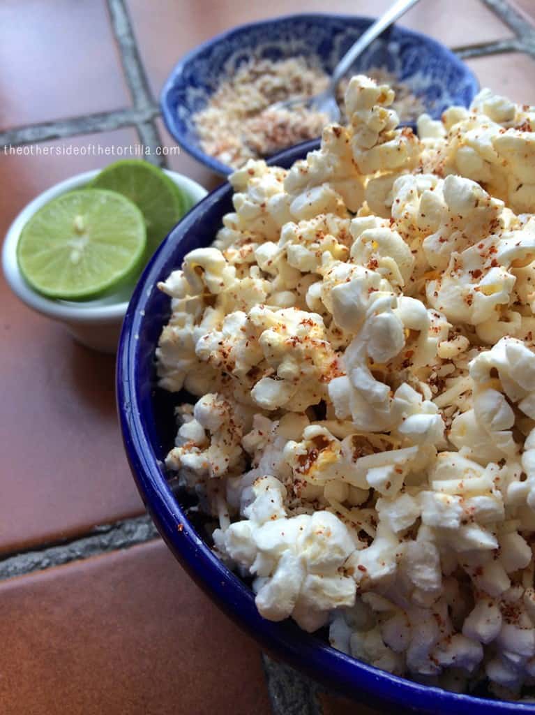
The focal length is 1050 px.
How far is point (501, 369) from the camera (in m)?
0.264
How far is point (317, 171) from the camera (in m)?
0.300
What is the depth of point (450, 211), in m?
0.284
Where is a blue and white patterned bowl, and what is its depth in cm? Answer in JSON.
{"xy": [321, 52], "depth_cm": 48.3}
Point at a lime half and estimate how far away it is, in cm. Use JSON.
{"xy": [81, 244], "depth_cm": 37.5}
